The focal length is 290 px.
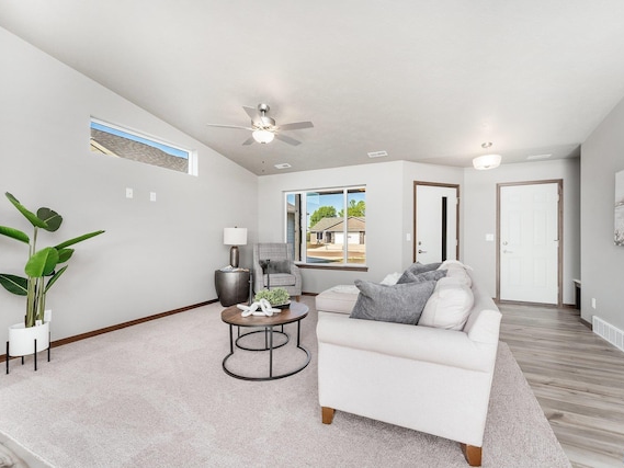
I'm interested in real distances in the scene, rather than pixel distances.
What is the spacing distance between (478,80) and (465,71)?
0.21 m

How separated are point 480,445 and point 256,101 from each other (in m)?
3.86

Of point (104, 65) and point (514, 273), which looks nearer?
point (104, 65)

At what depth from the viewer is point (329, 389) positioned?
180 cm

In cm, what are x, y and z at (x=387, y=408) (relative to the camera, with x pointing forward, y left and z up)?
(165, -43, -99)

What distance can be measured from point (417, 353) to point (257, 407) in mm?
1222

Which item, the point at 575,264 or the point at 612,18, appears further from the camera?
the point at 575,264

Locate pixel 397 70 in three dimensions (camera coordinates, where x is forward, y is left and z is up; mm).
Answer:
(2969, -877, 1664)

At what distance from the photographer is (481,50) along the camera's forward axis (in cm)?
260

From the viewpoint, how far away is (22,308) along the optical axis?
10.3 ft

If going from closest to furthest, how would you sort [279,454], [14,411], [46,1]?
1. [279,454]
2. [14,411]
3. [46,1]

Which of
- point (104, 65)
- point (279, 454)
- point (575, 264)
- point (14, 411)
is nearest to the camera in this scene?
point (279, 454)

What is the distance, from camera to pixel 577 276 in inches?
180

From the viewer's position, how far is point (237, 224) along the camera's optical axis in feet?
19.2

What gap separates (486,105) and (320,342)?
330cm

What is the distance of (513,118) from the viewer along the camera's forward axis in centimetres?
354

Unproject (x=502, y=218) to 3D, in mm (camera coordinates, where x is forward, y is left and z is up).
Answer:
(5098, -3392, 273)

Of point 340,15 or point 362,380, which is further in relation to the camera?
point 340,15

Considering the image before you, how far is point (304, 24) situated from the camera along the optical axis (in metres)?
2.55

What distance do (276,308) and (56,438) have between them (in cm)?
168

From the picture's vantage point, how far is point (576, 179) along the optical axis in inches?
181

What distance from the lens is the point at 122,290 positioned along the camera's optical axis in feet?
13.0

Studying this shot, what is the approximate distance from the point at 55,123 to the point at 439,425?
178 inches
